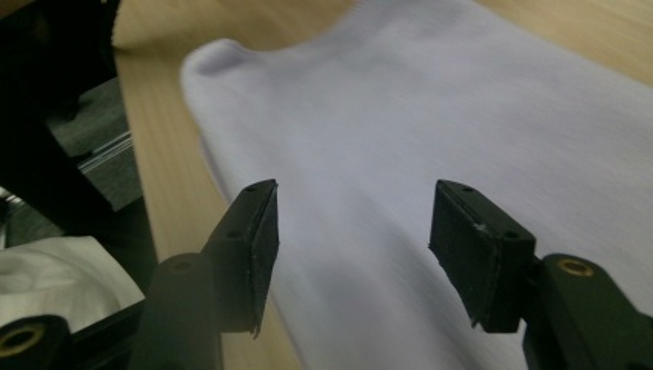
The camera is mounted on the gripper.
Q: The spot at pixel x=549, y=99 — depth? Use cm.
A: 17.3
Q: Depth reading at the spot at pixel x=231, y=145? Use cm.
A: 20.7
Q: The spot at pixel x=318, y=165 is how far from the camera? Use cm.
A: 18.3
